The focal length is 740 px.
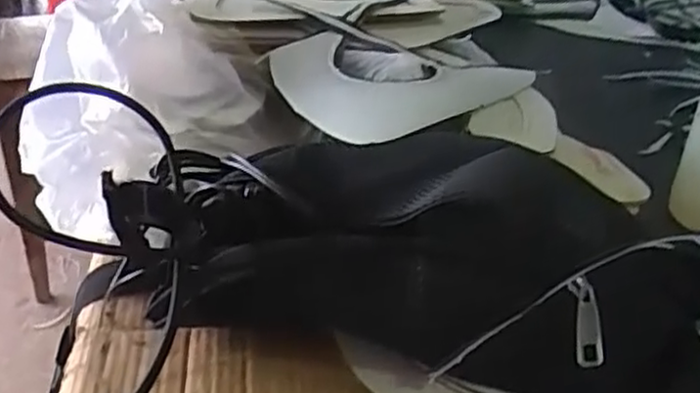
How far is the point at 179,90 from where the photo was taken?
572 millimetres

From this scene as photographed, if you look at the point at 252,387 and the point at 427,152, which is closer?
the point at 252,387

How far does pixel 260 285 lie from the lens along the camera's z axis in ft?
1.168

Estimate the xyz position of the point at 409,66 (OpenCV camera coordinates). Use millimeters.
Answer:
(45, -98, 560)

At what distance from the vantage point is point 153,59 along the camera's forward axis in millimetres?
563

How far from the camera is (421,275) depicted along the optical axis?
1.182 ft

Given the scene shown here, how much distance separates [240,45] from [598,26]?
0.540 meters

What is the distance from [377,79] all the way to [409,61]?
40 mm

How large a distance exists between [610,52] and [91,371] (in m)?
0.682

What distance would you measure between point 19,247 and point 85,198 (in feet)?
3.822

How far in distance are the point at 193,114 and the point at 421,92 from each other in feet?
0.562

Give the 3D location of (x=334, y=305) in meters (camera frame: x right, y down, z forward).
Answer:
(-0.007, 0.052, 0.356)

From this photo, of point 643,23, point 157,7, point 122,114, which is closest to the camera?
point 122,114

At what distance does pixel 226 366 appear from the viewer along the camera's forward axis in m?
0.389

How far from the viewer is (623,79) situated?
2.625 ft

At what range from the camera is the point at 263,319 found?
0.371m

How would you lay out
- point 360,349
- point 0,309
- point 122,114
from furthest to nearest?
1. point 0,309
2. point 122,114
3. point 360,349

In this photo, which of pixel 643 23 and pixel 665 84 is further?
pixel 643 23

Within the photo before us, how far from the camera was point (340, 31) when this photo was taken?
598 millimetres

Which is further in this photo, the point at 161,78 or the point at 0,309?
the point at 0,309

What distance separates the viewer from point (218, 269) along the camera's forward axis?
36.3cm

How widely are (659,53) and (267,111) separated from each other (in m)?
0.500

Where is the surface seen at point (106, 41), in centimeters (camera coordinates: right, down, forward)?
(-18.6, -11.8, 56.6)
